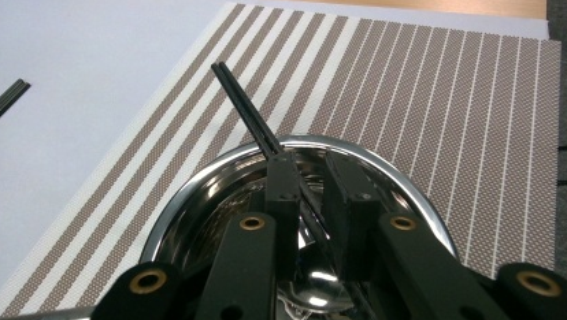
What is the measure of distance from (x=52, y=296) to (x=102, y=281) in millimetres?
33

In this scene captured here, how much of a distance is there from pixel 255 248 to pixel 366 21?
266mm

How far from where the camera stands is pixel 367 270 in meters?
0.076

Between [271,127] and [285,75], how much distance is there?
0.054 meters

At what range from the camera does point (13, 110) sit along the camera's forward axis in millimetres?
295

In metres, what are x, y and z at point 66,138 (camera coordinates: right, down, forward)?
(-0.191, -0.019, 0.261)

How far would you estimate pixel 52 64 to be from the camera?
323mm

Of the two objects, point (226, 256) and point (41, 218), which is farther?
point (41, 218)

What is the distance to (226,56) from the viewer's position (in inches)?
10.94

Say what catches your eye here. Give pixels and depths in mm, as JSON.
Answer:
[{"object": "shiny steel bowl", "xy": [202, 182], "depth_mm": 154}]

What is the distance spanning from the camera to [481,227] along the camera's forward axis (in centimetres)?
16.7

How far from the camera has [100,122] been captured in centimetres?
26.4

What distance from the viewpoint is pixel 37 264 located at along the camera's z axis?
20.4 cm

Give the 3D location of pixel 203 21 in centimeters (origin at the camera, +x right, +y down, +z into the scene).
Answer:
(-8.5, -14.7, 31.4)

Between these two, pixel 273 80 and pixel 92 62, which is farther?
pixel 92 62

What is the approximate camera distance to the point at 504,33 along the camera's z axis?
0.768 ft

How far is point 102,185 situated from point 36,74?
0.193 meters

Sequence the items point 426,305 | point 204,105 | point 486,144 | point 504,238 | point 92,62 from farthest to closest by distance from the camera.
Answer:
point 92,62 > point 204,105 > point 486,144 > point 504,238 > point 426,305
